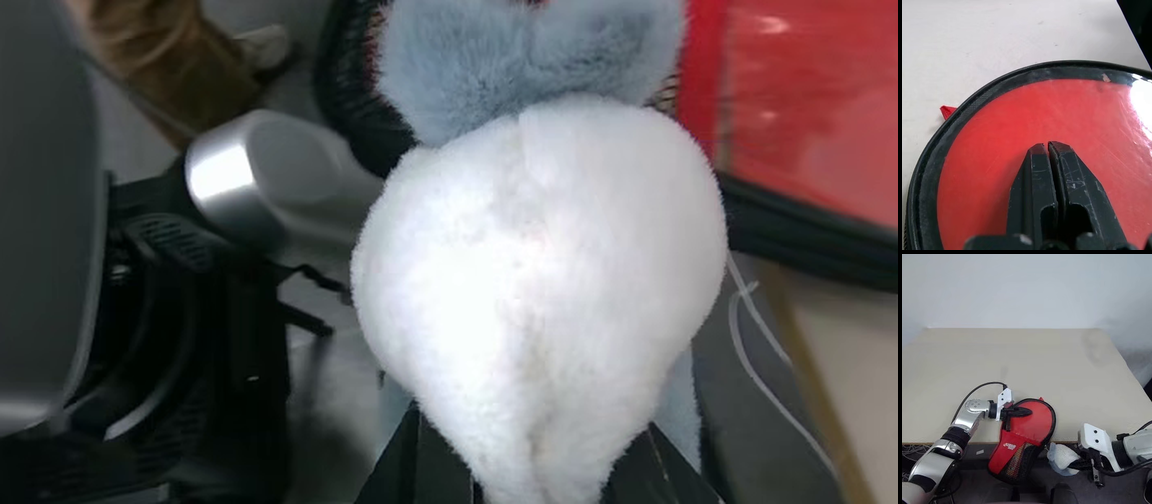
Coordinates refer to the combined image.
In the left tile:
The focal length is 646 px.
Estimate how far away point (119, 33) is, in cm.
82.3
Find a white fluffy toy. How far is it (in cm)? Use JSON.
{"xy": [545, 286], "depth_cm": 6.3}
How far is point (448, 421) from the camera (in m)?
0.067
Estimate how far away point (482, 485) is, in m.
0.067
